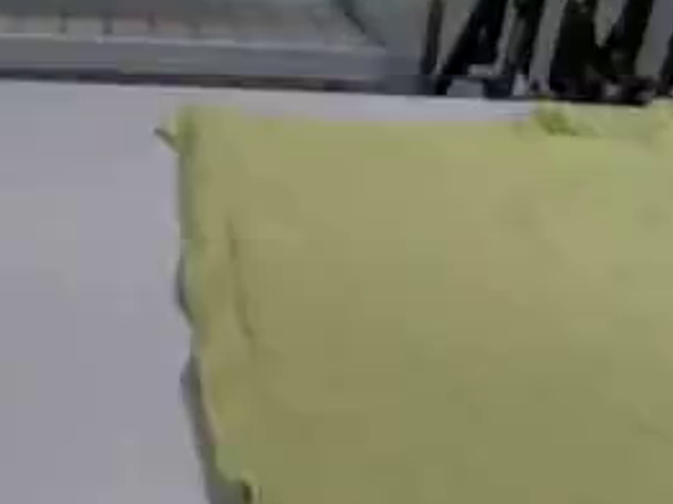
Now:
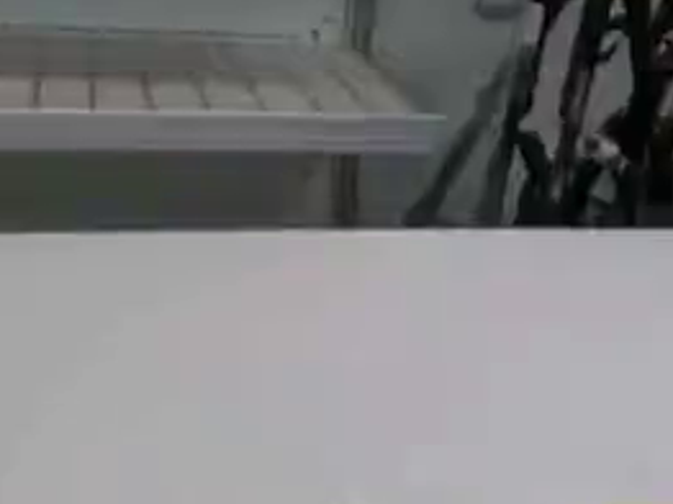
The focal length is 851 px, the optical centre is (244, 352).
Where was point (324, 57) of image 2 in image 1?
[306, 8]
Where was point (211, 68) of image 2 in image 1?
[211, 14]
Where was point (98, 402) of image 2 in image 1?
[44, 144]
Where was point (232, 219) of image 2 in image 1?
hidden
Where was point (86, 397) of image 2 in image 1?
[37, 141]
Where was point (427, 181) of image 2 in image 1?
hidden
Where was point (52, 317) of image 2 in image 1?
[28, 113]
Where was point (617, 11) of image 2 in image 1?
out of view
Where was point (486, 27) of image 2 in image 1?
out of view
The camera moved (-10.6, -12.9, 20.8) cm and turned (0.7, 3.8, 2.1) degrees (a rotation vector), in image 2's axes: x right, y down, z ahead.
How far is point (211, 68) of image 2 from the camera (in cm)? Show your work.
Same point in image 1: (211, 14)
Lens distortion: small
With the camera's turn undone = (211, 14) rotated by (-0.7, -3.8, -2.1) degrees = (142, 27)
Parallax in x = 142 − 211 = -69 px
Pixels from centre = 142 − 244 = -102 px
Depth = (focal length × move right − pixels from centre × move ahead) ÷ parallax = (851 × (-10.6) − (-102) × 20.8) ÷ (-69) = (-9020.6 − (-2121.6)) ÷ (-69) = -6899 ÷ (-69) = 100.0 cm
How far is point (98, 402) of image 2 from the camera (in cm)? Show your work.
Same point in image 1: (44, 144)
Lens distortion: small
With the camera's turn undone = (44, 144) rotated by (-0.7, -3.8, -2.1) degrees = (-23, 160)
Parallax in y = 160 − 402 = -242 px
Pixels from centre = 160 − 352 = -192 px
Depth = (focal length × move down − pixels from centre × move ahead) ÷ parallax = (851 × (-12.9) − (-192) × 20.8) ÷ (-242) = (-10977.9 − (-3993.6)) ÷ (-242) = -6984.3 ÷ (-242) = 28.9 cm
